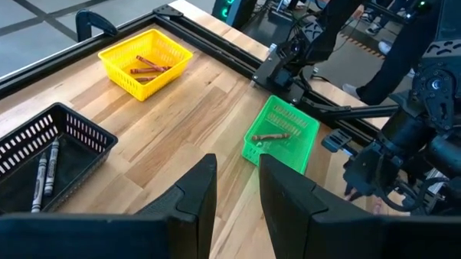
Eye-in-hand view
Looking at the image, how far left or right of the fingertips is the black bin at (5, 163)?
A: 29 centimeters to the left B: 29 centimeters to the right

A

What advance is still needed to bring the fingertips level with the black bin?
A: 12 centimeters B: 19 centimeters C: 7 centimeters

B

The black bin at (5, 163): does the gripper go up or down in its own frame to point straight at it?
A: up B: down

B

